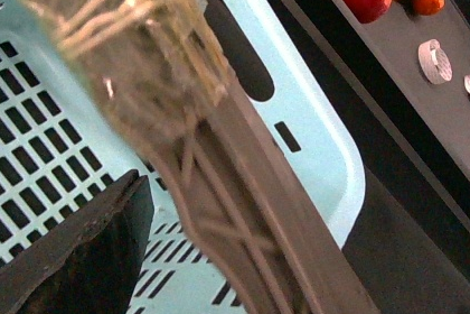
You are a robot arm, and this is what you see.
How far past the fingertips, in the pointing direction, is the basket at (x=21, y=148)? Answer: 0.185 metres.
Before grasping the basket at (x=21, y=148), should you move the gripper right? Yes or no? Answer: No.
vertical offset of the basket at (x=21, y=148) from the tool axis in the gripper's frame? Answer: 0.127 metres down.
